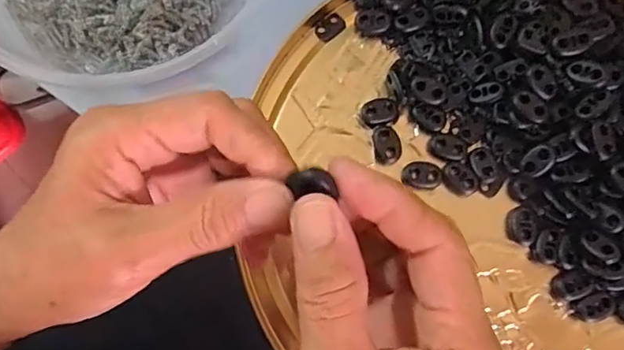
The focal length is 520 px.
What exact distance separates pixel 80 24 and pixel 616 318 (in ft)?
1.136

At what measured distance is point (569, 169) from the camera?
0.966 ft

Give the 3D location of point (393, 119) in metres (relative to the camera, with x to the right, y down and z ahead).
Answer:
(0.048, -0.033, 0.310)

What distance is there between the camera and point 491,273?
0.296 meters

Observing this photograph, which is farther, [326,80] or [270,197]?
[326,80]

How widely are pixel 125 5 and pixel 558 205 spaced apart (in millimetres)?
268

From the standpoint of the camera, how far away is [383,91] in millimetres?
315

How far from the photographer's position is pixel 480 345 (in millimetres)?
164

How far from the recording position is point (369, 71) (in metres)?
0.322

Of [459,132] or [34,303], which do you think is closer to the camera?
[34,303]

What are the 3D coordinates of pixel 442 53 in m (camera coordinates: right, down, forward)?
(0.078, -0.073, 0.316)

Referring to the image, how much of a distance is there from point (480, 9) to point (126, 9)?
206 mm

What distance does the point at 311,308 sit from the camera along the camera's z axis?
0.164 meters

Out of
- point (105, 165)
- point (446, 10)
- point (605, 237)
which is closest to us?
point (105, 165)

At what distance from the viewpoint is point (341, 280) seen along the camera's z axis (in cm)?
16.5

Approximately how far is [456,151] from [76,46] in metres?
0.231

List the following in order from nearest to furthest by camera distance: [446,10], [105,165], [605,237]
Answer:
[105,165]
[605,237]
[446,10]

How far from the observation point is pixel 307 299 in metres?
0.166

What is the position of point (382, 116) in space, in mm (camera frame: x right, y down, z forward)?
(42, -35, 309)

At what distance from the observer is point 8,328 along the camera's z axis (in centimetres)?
20.1

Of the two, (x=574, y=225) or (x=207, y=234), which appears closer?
(x=207, y=234)

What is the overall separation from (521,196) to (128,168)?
0.222 m
